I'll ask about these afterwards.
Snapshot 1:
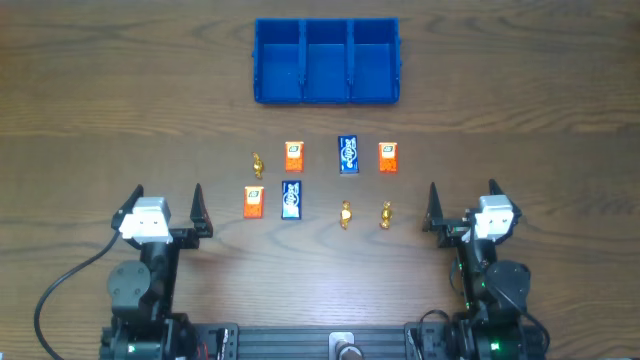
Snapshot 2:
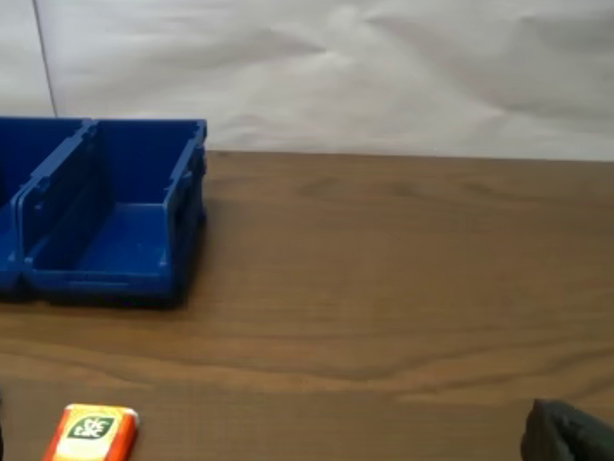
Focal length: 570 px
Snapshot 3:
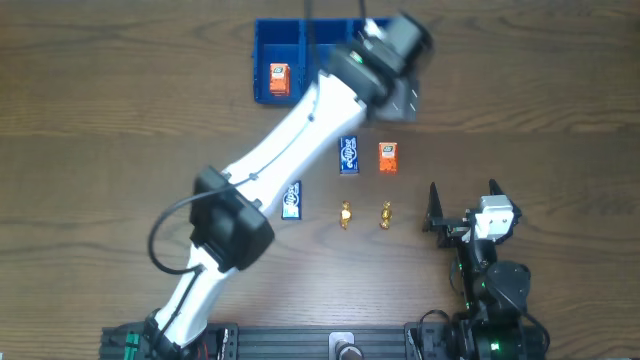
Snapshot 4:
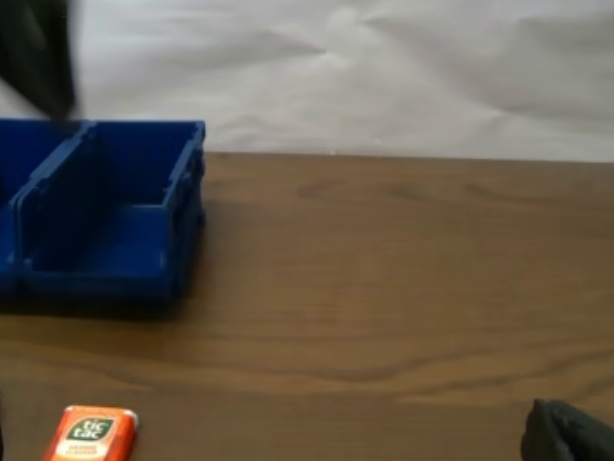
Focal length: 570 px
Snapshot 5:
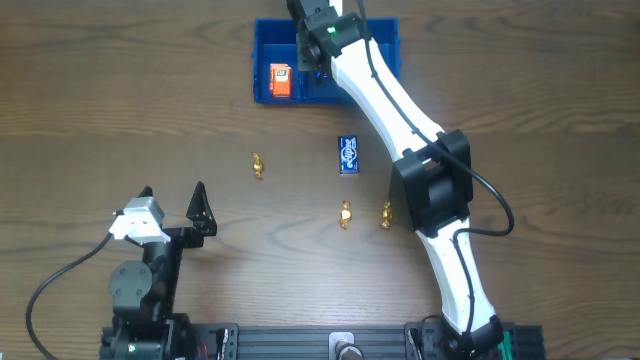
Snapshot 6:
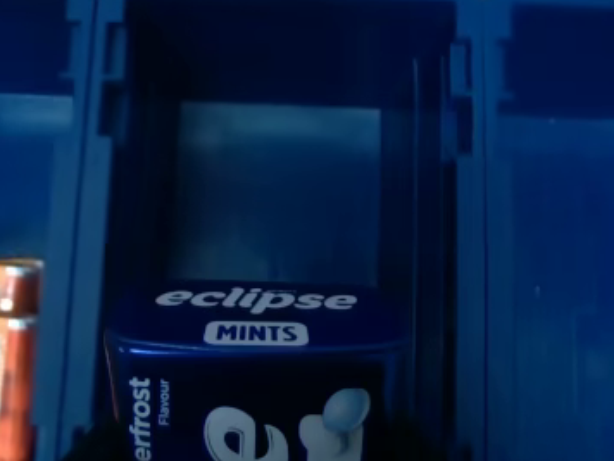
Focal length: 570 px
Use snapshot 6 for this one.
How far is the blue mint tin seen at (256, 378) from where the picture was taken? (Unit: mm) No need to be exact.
approximately 65 mm
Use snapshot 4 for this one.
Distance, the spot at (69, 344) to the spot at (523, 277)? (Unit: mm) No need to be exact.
approximately 326 mm
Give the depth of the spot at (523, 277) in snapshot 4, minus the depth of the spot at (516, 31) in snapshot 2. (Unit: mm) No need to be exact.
-108 mm
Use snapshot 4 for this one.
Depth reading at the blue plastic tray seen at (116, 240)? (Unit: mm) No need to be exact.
approximately 444 mm
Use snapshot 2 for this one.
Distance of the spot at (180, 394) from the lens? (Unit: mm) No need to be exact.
approximately 317 mm
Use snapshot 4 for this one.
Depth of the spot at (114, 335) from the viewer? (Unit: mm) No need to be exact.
approximately 356 mm
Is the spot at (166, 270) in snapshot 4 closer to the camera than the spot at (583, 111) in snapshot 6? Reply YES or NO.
NO
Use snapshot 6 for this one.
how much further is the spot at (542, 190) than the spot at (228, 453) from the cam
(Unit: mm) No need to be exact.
approximately 159 mm
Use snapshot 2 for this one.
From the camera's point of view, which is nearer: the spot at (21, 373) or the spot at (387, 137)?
the spot at (21, 373)
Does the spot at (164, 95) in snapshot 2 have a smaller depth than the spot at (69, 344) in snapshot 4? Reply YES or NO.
NO
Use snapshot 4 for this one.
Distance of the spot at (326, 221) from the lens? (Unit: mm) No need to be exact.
approximately 496 mm
